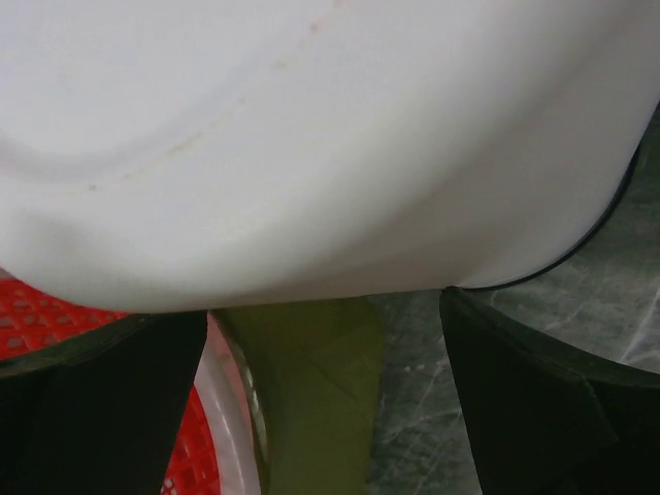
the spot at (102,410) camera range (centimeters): 8
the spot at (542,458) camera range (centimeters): 7
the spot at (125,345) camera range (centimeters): 9
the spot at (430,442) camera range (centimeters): 28
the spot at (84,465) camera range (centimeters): 8
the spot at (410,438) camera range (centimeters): 29
